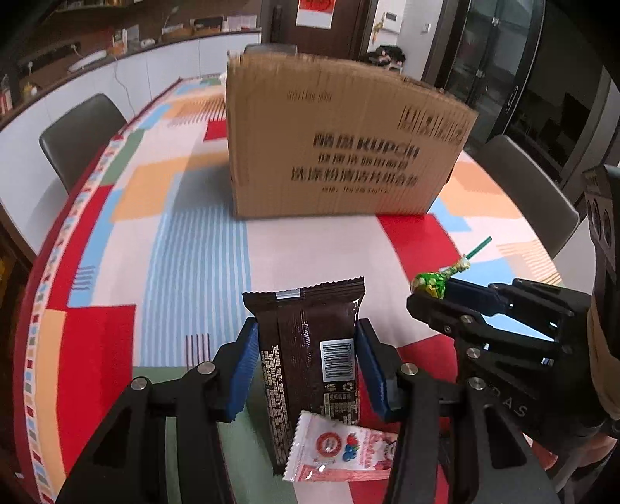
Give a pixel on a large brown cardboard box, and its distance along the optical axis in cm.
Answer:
(341, 147), 18.2 cm

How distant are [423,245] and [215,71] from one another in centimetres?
194.2

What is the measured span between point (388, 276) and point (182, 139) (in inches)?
15.58

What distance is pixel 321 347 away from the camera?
11.5 centimetres

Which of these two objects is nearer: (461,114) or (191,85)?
(461,114)

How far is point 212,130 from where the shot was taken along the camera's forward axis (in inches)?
14.24

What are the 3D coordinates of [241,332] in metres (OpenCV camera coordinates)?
(-0.031, 0.033, 0.107)

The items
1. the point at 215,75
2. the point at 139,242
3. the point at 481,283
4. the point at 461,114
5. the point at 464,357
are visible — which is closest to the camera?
the point at 464,357

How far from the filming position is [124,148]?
1.015 feet

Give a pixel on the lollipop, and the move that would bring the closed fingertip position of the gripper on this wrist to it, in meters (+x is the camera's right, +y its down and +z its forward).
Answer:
[432, 285], offset (0.084, -0.021, 0.013)

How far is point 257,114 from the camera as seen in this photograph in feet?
0.478

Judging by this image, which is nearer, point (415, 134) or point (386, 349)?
point (386, 349)

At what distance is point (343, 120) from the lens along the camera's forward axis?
0.160 metres

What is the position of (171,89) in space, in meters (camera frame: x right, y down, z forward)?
(-0.506, -0.651, 0.602)

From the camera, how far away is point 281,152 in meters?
0.177

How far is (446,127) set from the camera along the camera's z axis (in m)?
0.169

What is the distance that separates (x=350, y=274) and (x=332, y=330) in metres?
0.103

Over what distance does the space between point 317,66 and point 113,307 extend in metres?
0.256

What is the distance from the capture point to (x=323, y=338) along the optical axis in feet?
0.382

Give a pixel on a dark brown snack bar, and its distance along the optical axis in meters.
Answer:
(310, 333), 0.117 meters
